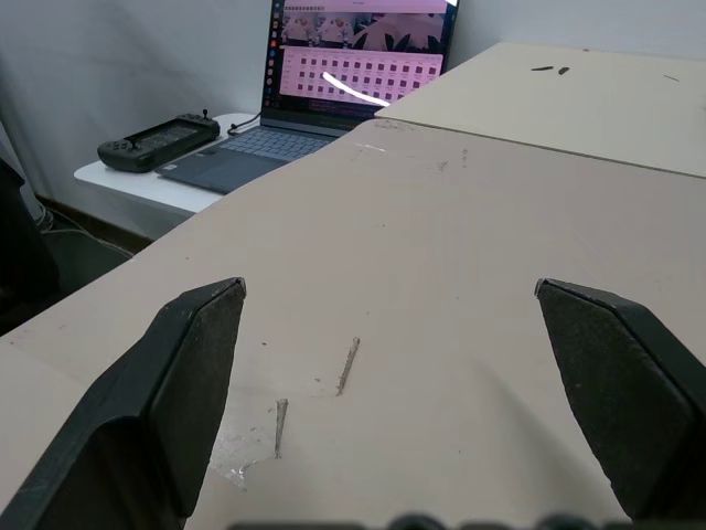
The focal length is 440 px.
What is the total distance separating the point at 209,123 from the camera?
775 millimetres

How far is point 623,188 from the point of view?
25.9 centimetres

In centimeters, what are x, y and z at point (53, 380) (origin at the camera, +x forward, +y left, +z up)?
(13.9, 9.6, -3.7)

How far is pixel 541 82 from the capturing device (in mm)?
460

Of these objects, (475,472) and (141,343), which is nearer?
(141,343)

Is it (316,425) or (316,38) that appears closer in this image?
(316,425)

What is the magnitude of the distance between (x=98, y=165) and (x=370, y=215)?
663 millimetres

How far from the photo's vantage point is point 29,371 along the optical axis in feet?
0.47

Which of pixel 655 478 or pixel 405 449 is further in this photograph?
pixel 405 449

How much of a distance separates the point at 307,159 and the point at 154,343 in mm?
247

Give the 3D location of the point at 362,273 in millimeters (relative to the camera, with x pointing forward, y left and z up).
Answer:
(189, -4, -3)

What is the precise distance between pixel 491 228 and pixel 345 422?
0.437 ft

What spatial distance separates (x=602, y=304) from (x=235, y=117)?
3.018ft

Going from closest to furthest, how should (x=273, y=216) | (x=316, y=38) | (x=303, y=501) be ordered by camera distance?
(x=303, y=501) < (x=273, y=216) < (x=316, y=38)

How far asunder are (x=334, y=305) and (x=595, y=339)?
0.11 meters

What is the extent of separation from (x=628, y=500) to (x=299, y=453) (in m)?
0.08

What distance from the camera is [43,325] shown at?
16.2 cm

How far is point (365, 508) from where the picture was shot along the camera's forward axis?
108 millimetres

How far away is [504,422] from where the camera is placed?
0.422 ft

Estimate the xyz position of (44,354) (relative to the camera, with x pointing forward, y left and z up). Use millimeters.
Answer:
(149, 107, -31)

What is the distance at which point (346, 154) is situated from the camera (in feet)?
1.01

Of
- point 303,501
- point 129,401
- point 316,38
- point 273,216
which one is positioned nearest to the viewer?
point 129,401

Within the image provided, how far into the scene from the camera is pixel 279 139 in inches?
29.60
